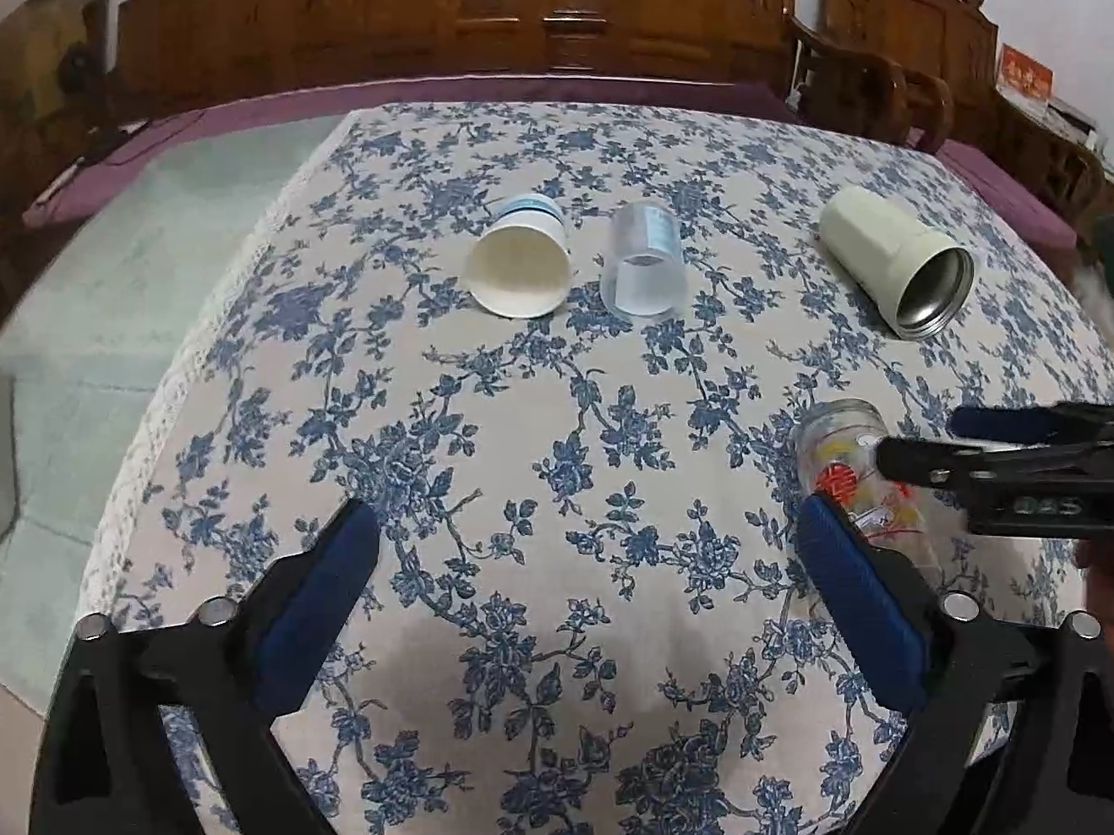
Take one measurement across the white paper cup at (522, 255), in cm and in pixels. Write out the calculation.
Actual span: about 6.5 cm
Opposite edges: (479, 239), (572, 275)
Span in pixels = sqrt((572 - 479)^2 + (275 - 239)^2) = 100 px
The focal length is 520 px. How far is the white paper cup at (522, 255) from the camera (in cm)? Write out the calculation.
Depth = focal length * actual span / span in pixels = 520 * 6.5 / 100 = 33.8 cm
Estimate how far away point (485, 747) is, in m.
0.17
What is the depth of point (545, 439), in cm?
28.7
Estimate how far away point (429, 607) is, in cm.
21.2
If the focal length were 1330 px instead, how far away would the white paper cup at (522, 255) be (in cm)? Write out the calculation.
Depth = focal length * actual span / span in pixels = 1330 * 6.5 / 100 = 86.5 cm
